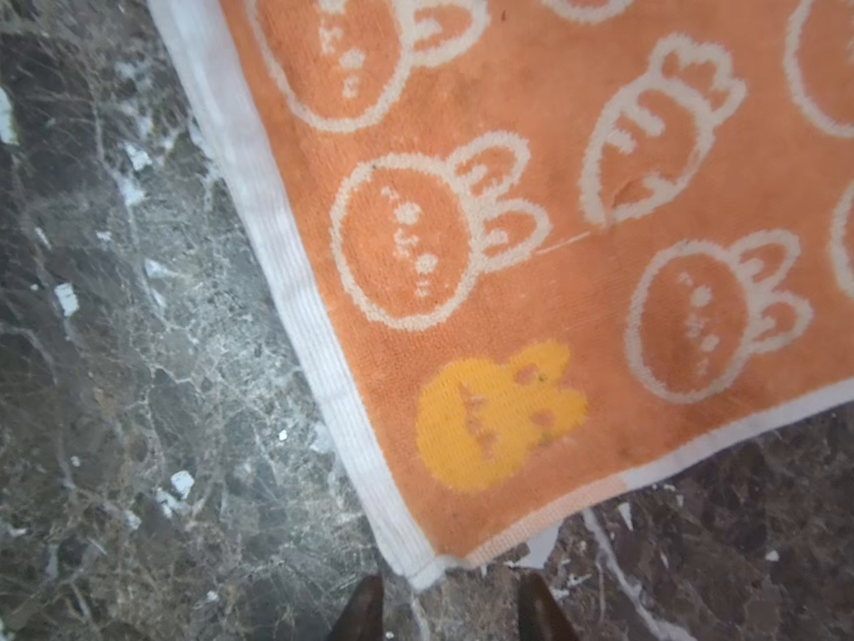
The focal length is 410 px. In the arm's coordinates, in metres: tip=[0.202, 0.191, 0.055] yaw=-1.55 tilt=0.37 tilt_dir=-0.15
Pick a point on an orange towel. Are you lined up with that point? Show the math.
Orange towel: at (653, 223)
Spot straight below the gripper: (437, 509)
Gap right in the image ≈ 0.069 m
Gap up in the image ≈ 0.088 m
Image right, in the arm's axes = (cos(yaw), sin(yaw)) = (cos(-1.55), sin(-1.55)) = (0.021, -1.000)
Image up, in the arm's axes = (-sin(yaw), cos(yaw)) = (1.000, 0.021)
Move = gap right × image right + gap up × image up = 0.069 × (0.021, -1.000) + 0.088 × (1.000, 0.021) = (0.089, -0.067) m
New position = tip + move = (0.202, 0.191) + (0.089, -0.067) = (0.291, 0.124) m
Distance to move = √(0.089² + (-0.067)²) = 0.111 m
Lined up (within 0.02 m)? 0.111 ≥ 0.02, so no
